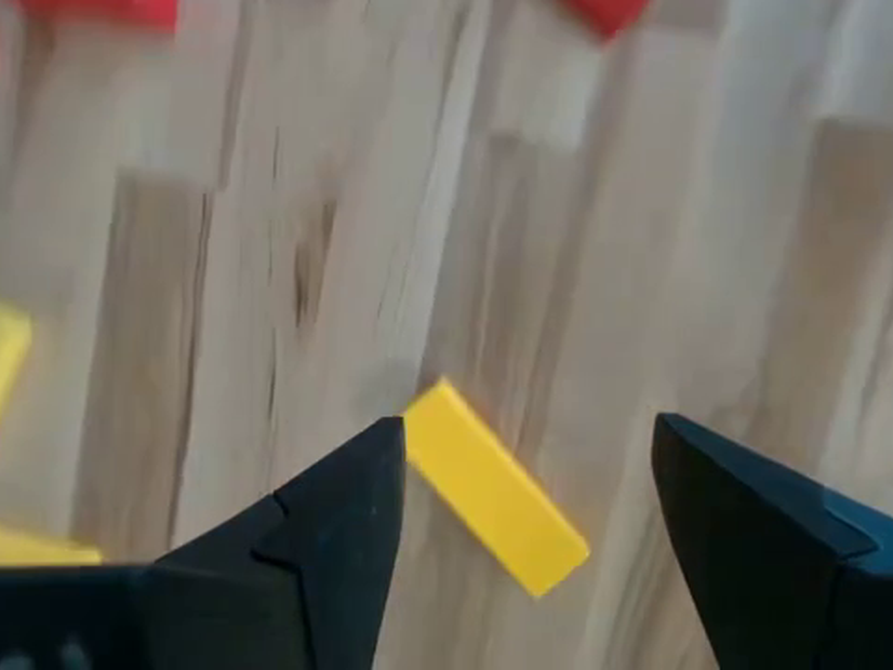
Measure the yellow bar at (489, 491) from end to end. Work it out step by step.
True size ~ 9.2 cm
Opposite edges: (412, 402), (564, 578)
Apparent size = sqrt((564 - 412)**2 + (578 - 402)**2) = 233 px
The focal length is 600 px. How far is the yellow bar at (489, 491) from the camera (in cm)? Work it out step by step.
Distance = focal length * true size / apparent size = 600 * 9.2 / 233 = 23.7 cm
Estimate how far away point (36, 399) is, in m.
0.243
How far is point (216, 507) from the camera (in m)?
0.246
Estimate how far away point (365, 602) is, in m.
0.081
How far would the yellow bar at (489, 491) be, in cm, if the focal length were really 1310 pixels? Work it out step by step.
Distance = focal length * true size / apparent size = 1310 * 9.2 / 233 = 51.7 cm
